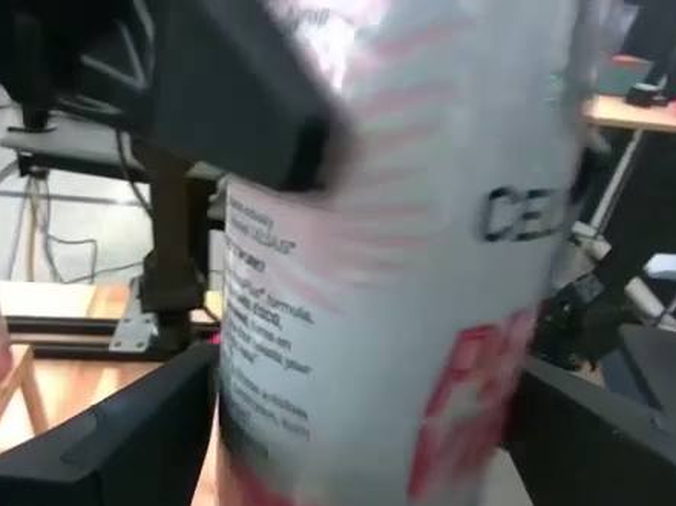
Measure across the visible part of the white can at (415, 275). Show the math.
Actual size ≈ 4.7 cm
Endpoints: (226, 268), (546, 281)
Apparent size = √((546 − 226)² + (281 − 268)²) = 320 px
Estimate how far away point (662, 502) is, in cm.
6.0
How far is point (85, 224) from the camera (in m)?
2.643
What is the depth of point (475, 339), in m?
0.068
